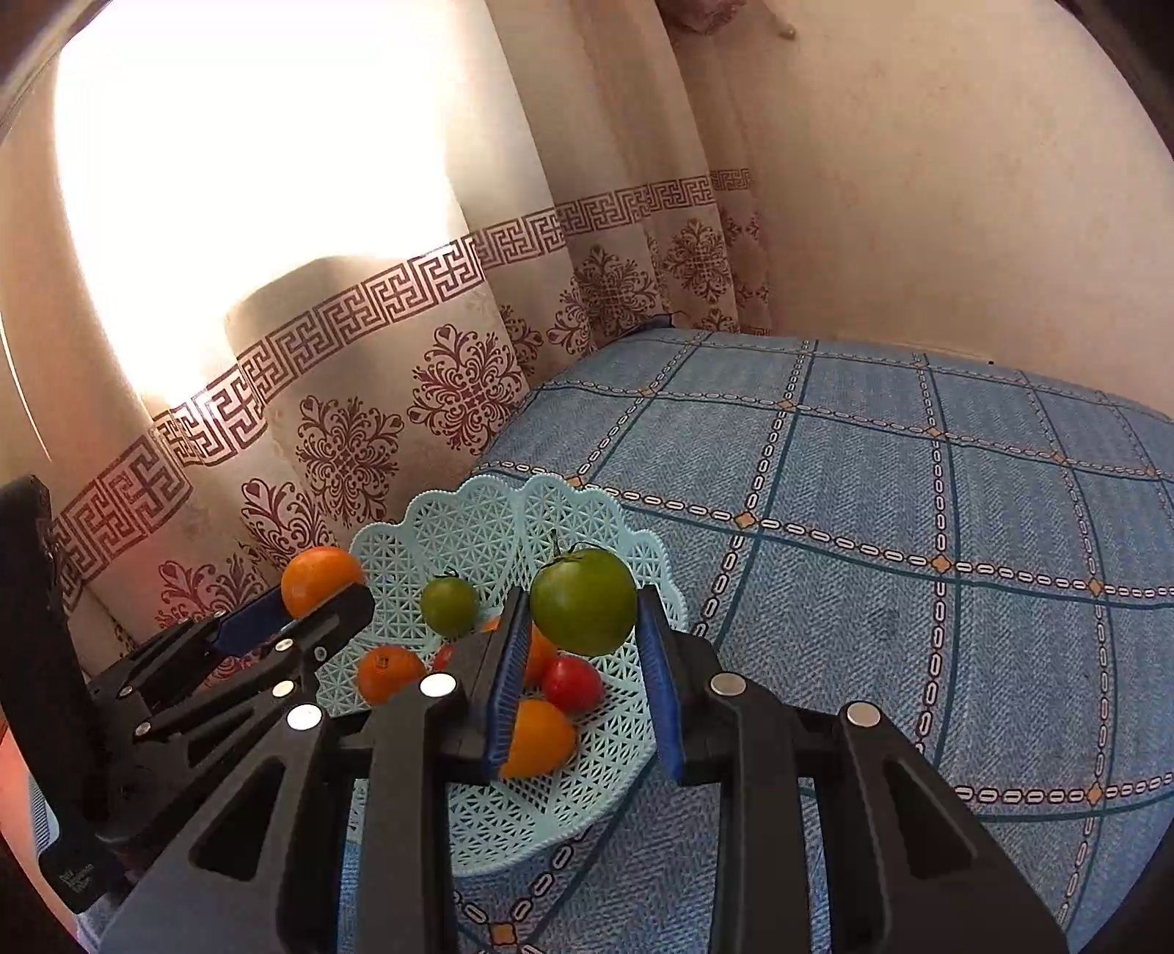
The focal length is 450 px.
Does a 6 cm opening suffice to grasp the green tomato across its width? Write 1 for yes and 0 for no. 1
which one is more distant the green tomato or the blue checked cover The blue checked cover
